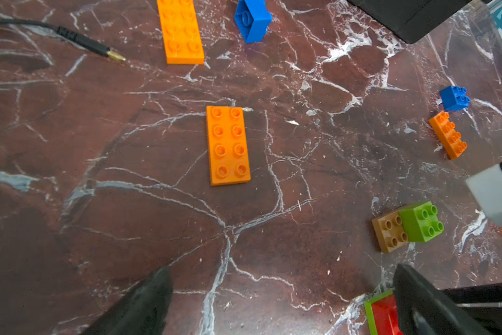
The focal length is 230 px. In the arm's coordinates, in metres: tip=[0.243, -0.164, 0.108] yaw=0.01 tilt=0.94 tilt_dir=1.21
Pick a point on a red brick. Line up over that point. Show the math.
Red brick: pixel (384, 322)
Spot straight below the gripper: (224, 260)
Gap right in the picture: about 0.135 m
Gap up in the picture: about -0.046 m
Picture right, in the arm's axes = (cos(yaw), sin(yaw)) = (cos(0.01), sin(0.01)) = (1.000, 0.010)
Picture up, in the arm's axes = (-sin(yaw), cos(yaw)) = (-0.010, 1.000)
Move = gap right * picture right + gap up * picture up = 0.135 * (1.000, 0.010) + (-0.046) * (-0.010, 1.000) = (0.135, -0.045) m
Target = tip + move = (0.243, -0.164) + (0.135, -0.045) = (0.378, -0.209) m
Length of the move = sqrt(0.135^2 + (-0.045)^2) = 0.142 m
Already lined up (within 0.02 m)? 0.142 >= 0.02, so no
